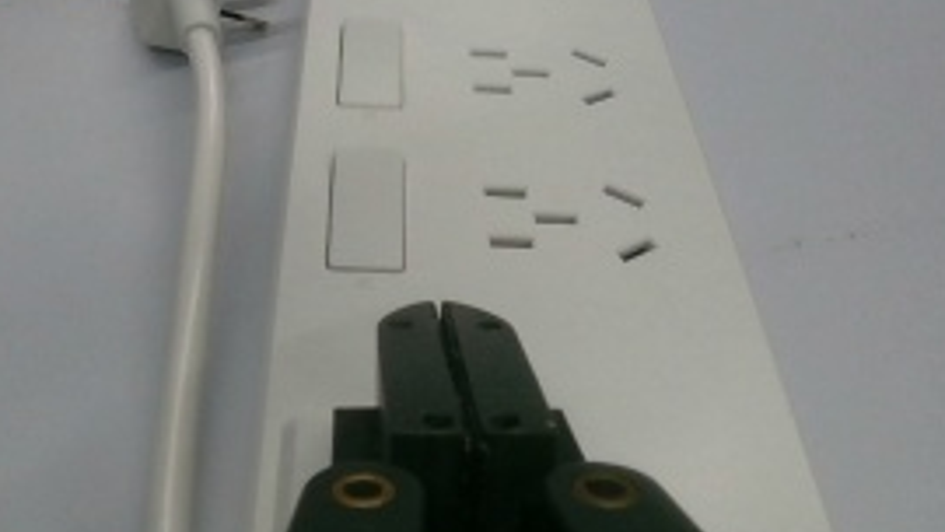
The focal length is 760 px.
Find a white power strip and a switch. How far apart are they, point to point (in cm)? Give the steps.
White power strip: at (502, 190), depth ≈ 14.8 cm
Switch: at (369, 176), depth ≈ 14.8 cm
Offset in the image plane ≈ 2.6 cm
Depth offset = 14.8 - 14.8 = 0.0 cm
Total distance = sqrt(offset in the image plane^2 + depth offset^2) = sqrt(2.6^2 + 0.0^2) = 2.6 cm
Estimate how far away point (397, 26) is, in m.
0.177
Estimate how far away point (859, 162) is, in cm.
19.5
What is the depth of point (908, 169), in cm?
19.4
